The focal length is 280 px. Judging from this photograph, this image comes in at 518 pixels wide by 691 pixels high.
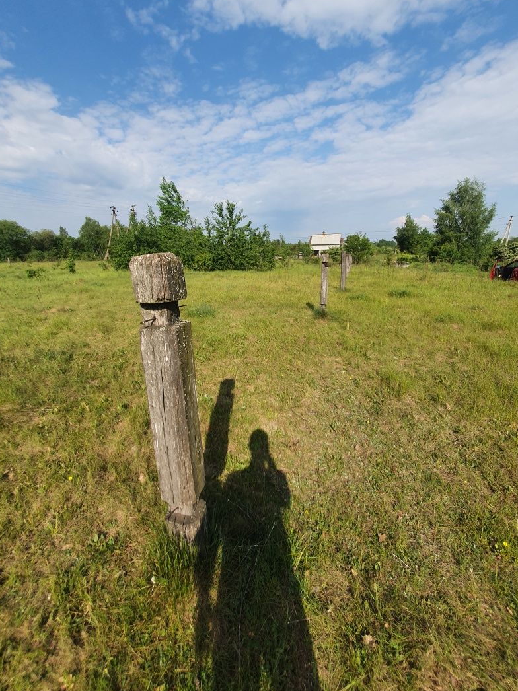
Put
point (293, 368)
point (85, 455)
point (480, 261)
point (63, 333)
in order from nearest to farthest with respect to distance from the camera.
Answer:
point (85, 455) < point (293, 368) < point (63, 333) < point (480, 261)

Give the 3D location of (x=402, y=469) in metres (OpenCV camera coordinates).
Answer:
(1.48, 1.26, 2.98)

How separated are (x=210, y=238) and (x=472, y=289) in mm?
19349

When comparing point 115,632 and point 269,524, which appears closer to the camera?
point 115,632

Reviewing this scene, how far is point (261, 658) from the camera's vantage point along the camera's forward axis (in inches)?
64.6

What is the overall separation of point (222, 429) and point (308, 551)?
163cm

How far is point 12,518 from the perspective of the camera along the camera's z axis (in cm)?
223

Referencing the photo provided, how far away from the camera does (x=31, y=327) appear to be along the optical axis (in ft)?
22.6

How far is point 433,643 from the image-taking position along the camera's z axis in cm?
171

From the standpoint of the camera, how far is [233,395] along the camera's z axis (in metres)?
4.17

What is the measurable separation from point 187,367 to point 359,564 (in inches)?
75.0

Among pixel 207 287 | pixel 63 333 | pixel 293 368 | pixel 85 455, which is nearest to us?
pixel 85 455

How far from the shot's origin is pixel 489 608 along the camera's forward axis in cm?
187

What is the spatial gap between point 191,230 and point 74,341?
21.9 metres

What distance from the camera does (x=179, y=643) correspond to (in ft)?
5.39

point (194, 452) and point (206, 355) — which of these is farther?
point (206, 355)

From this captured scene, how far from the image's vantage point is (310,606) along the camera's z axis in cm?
188

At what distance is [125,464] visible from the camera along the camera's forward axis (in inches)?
114

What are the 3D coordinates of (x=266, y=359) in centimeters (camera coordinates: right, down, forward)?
(14, 23, 526)

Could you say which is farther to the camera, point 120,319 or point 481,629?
point 120,319

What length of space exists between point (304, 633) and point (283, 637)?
14cm

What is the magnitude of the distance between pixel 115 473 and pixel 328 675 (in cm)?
216

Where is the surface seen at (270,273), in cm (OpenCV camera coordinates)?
(81, -528, 2006)
